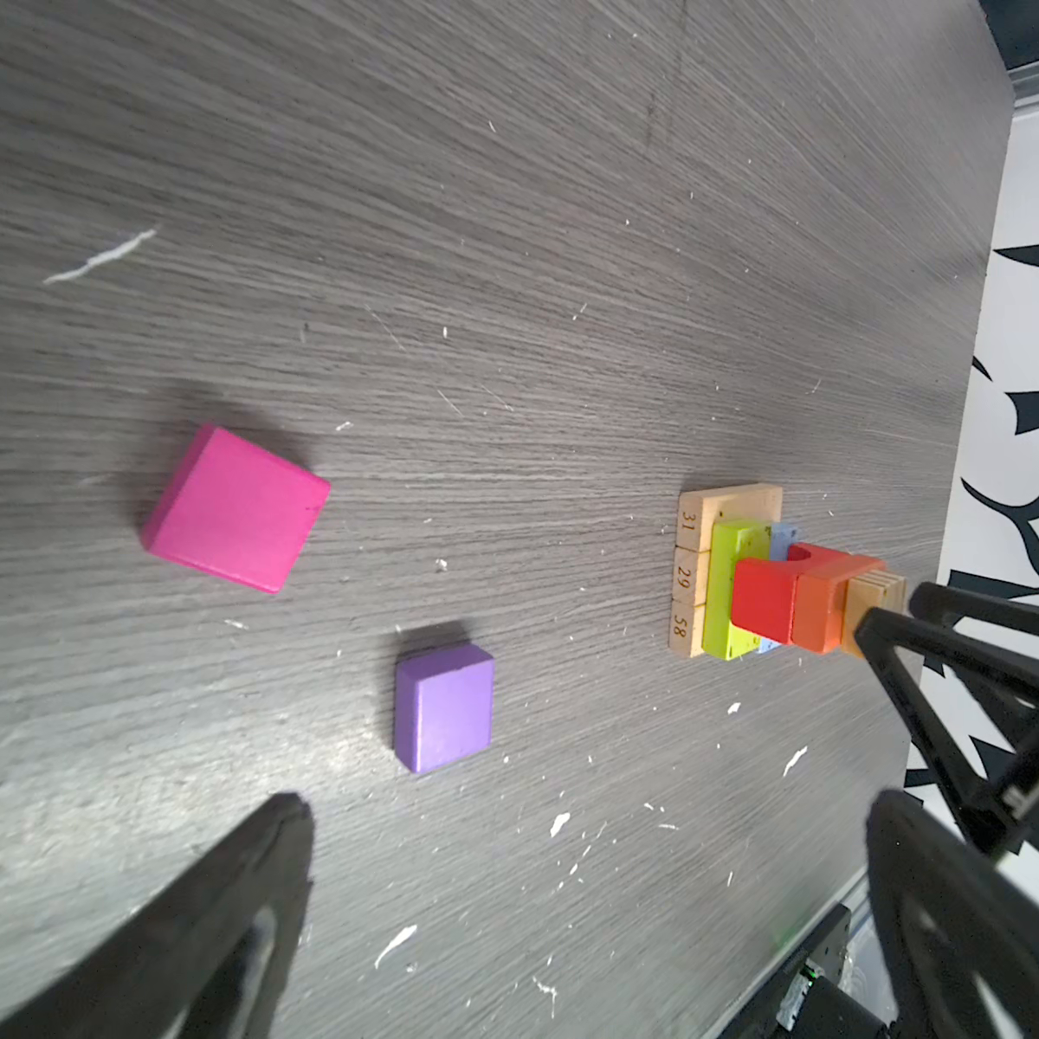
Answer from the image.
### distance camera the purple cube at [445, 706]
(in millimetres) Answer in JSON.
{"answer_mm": 183}

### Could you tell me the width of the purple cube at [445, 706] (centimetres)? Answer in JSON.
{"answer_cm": 3.2}

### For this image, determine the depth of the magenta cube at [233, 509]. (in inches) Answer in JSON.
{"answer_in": 5.3}

